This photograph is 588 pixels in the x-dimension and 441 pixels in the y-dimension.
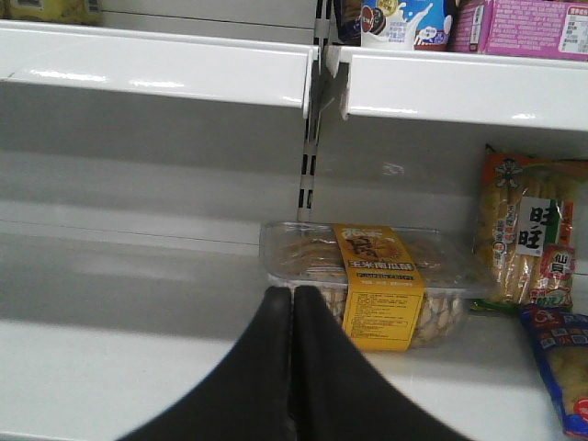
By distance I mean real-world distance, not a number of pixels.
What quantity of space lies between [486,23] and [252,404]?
0.991 feet

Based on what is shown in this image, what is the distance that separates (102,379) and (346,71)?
35.7 cm

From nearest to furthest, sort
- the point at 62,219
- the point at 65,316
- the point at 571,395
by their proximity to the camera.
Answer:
the point at 571,395 < the point at 65,316 < the point at 62,219

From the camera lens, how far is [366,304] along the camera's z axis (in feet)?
1.434

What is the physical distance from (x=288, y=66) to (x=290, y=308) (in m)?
0.167

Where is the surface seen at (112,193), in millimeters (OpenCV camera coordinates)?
(-260, -19, 651)

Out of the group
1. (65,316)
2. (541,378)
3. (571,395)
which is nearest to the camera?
(571,395)

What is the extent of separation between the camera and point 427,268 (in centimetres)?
46.9

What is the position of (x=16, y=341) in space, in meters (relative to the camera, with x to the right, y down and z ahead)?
(-0.278, 0.135, 0.458)

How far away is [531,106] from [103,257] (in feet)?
1.898

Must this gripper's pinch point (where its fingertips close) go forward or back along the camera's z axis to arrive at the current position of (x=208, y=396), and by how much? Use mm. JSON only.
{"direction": "back", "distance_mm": 52}

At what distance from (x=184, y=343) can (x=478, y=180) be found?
421 mm

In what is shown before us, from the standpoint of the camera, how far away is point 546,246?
1.805 feet

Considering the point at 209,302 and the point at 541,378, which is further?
the point at 209,302

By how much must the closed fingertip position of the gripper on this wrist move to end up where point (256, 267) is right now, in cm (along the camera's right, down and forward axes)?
(-5.3, 5.6, 51.8)

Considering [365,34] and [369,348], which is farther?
[369,348]

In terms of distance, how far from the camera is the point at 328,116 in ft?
1.930

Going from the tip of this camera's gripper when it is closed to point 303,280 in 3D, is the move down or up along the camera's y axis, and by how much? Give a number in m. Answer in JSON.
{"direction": "down", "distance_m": 0.041}

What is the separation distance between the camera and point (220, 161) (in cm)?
62.2

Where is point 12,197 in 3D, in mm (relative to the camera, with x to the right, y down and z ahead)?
(-409, -14, 664)

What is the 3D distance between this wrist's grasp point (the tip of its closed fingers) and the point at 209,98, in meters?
0.154

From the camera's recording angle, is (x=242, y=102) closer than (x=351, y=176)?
Yes

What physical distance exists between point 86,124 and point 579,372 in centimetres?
63.3

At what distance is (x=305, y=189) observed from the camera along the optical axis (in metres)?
0.631

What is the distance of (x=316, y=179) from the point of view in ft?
2.041

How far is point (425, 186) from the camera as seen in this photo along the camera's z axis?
61.4cm

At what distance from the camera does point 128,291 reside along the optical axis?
559mm
